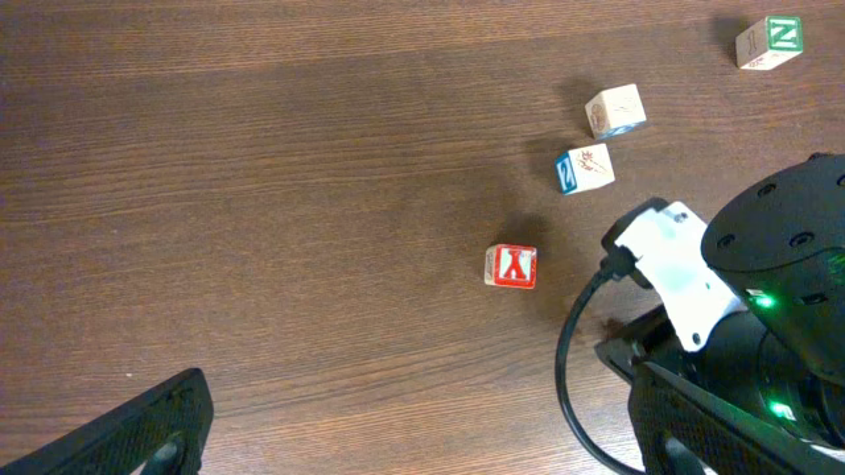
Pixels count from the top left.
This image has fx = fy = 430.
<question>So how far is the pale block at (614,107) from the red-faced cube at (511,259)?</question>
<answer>144 millimetres</answer>
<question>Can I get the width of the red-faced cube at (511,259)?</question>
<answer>35 millimetres</answer>
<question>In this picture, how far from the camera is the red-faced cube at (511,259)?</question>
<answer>312 millimetres</answer>
